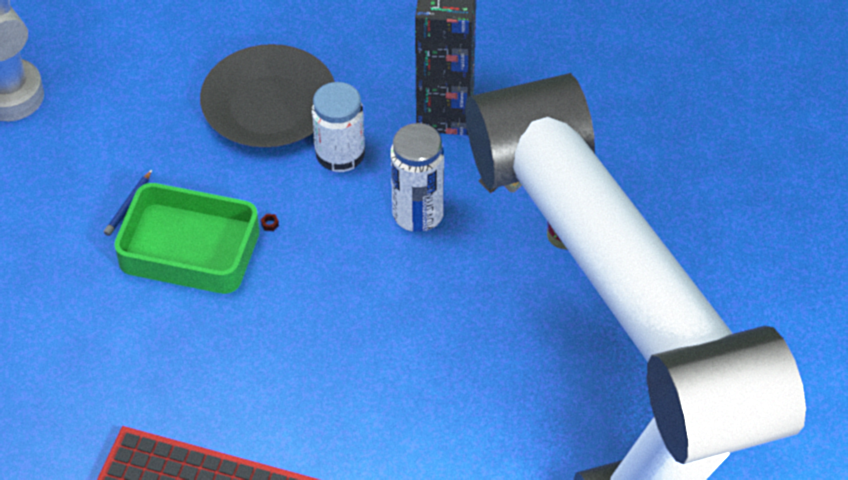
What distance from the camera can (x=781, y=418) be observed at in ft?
5.004

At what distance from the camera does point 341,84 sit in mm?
2272

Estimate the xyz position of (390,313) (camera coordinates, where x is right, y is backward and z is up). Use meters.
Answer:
(-0.039, -2.201, -0.085)

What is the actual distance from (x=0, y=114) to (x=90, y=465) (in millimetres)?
518

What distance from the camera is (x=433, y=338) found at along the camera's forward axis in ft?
7.153

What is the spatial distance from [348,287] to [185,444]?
0.919 feet

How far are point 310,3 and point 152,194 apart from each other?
0.381 metres

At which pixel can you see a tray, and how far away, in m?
[187, 238], 2.264 m

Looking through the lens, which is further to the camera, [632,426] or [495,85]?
[495,85]

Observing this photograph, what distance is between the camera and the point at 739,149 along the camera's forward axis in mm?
2347

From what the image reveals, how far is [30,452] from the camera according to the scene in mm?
2091

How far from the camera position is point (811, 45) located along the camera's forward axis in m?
2.451

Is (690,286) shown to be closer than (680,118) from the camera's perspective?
Yes

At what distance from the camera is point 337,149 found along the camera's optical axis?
7.503 ft

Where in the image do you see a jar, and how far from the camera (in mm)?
[417,177], 2183 mm

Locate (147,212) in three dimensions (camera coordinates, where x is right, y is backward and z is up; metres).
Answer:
(-0.333, -2.288, 0.033)

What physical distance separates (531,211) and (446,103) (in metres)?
0.169

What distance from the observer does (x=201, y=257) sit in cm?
224.7

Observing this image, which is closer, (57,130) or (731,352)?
(731,352)
